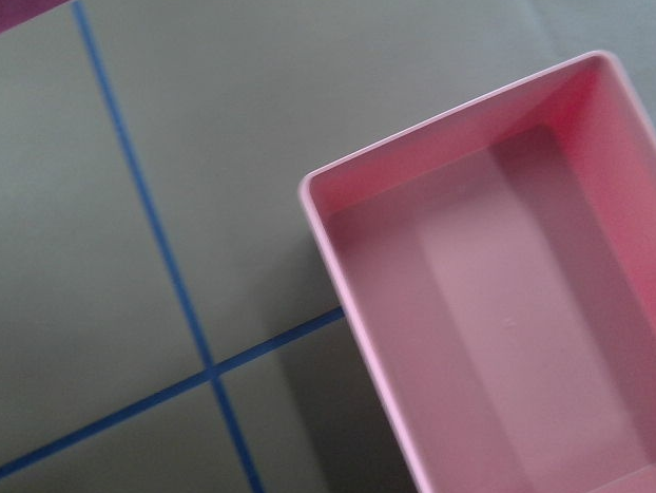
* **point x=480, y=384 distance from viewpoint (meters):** 0.411
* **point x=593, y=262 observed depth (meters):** 0.419
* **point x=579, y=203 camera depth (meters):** 0.428
